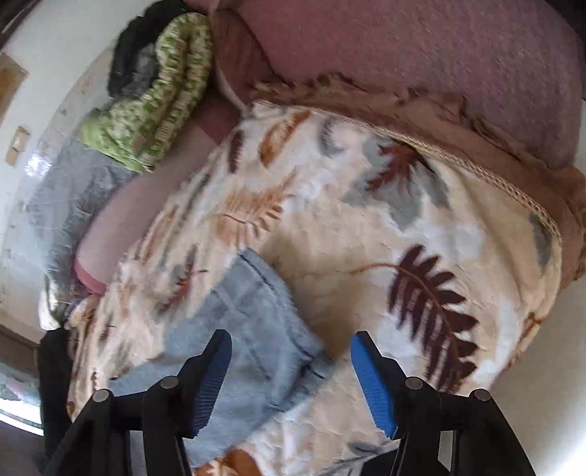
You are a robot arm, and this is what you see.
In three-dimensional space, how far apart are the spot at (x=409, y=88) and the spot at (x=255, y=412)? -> Best guess: 427 millimeters.
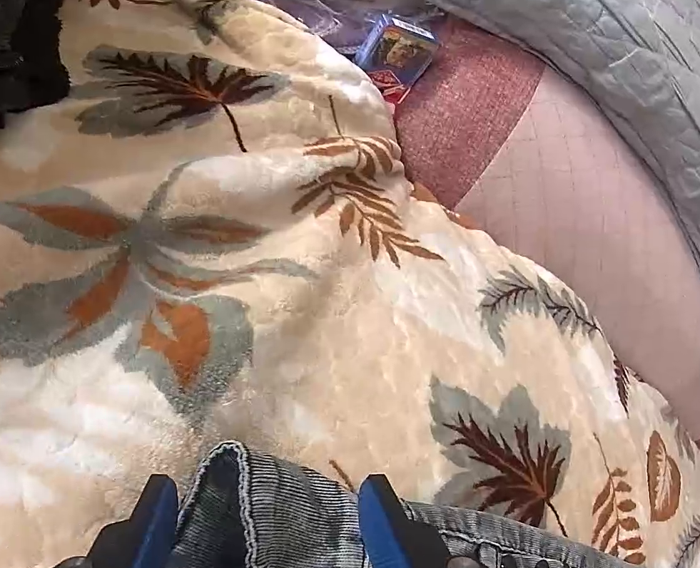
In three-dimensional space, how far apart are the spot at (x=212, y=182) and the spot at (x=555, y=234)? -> Best guess: 348 millimeters.
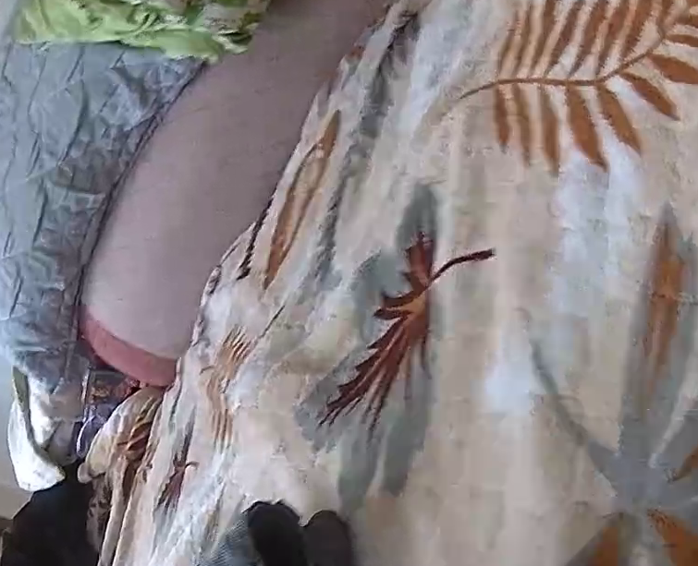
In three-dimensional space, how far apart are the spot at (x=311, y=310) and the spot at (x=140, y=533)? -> Best guess: 435 millimeters.
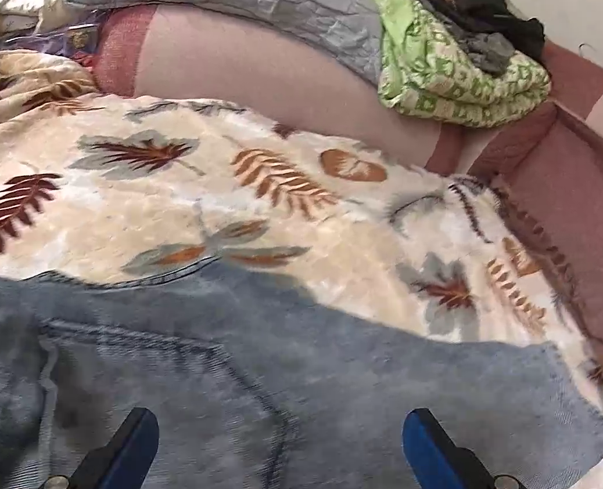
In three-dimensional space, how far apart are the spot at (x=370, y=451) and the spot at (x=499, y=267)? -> Best guess: 435 millimeters.
